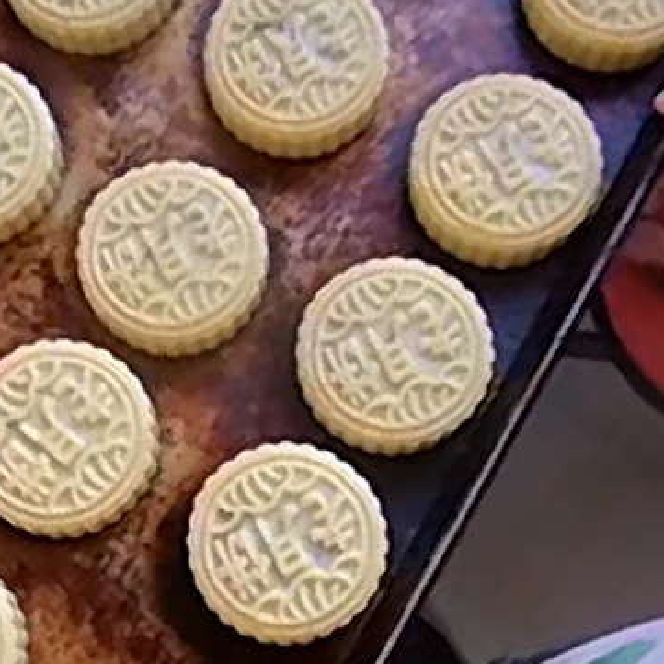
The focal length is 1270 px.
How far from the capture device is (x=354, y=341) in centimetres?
47.7

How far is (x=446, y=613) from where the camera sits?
1.360 m

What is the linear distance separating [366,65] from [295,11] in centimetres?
3.6

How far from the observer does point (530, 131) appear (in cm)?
49.9

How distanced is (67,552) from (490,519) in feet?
3.182

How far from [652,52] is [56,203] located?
244 mm

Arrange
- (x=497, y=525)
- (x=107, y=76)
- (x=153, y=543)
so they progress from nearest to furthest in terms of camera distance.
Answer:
(x=153, y=543) → (x=107, y=76) → (x=497, y=525)

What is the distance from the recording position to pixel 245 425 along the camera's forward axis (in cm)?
49.3

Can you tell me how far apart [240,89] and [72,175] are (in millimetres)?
76

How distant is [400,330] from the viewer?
47.8 centimetres

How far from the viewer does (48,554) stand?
0.474 metres

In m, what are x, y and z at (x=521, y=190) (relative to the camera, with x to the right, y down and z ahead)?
(0.071, -0.053, 0.494)

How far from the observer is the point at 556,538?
1.402 meters

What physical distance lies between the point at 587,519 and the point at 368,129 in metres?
0.964

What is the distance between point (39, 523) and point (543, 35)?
27.9cm

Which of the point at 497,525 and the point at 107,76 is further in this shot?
the point at 497,525

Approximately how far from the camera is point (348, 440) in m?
0.481

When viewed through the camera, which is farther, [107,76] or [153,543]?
[107,76]

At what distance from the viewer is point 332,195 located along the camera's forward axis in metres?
0.520

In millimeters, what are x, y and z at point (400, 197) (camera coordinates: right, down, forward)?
(27, -53, 520)

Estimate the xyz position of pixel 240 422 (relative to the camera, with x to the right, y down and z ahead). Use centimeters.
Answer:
(-3.6, 3.5, 49.4)

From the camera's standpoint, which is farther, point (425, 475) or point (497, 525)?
point (497, 525)

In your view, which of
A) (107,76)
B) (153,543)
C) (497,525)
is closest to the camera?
(153,543)
